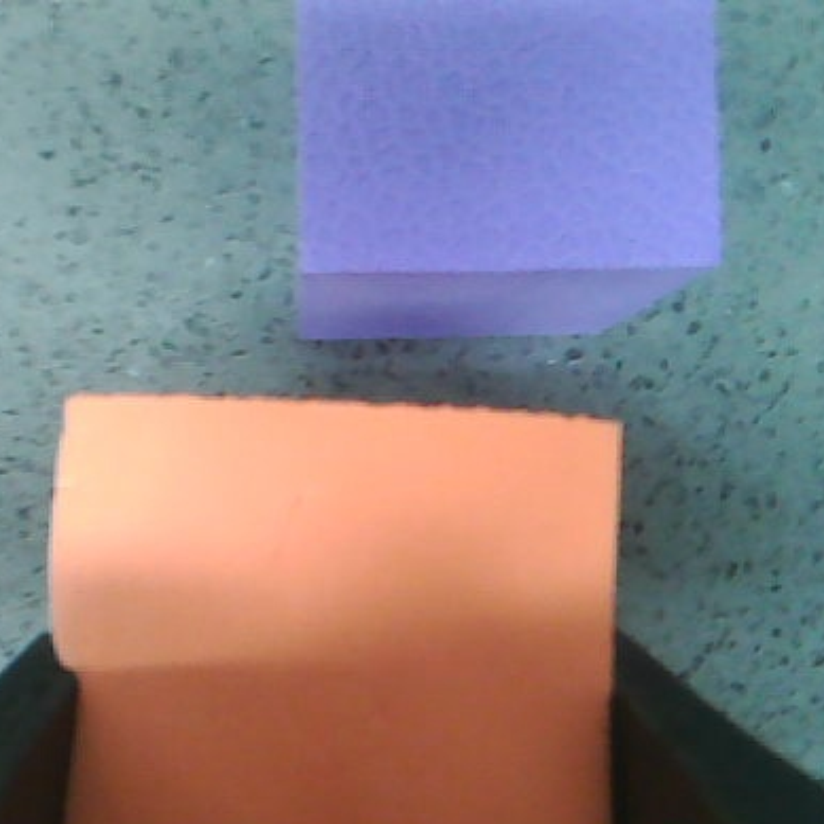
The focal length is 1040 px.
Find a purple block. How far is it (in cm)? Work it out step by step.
Pixel: (509, 157)
Endpoints: (299, 169), (719, 169)
Size in pixels = 719 - 299 = 420 px
Physical size ≈ 6.0 cm
Depth = focal length * physical size / size in pixels = 1040 * 6.0 / 420 = 14.9 cm
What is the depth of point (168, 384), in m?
0.207
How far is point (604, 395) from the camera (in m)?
0.208
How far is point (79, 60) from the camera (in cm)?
21.0
